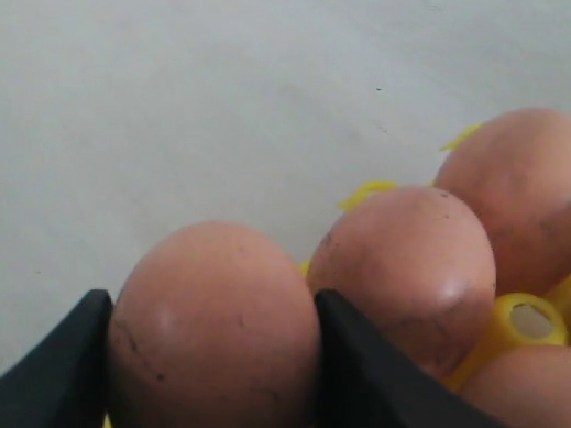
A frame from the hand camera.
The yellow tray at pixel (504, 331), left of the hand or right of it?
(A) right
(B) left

(A) right

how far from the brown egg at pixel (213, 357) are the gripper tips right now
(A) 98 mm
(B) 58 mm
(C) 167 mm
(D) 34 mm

(D) 34 mm

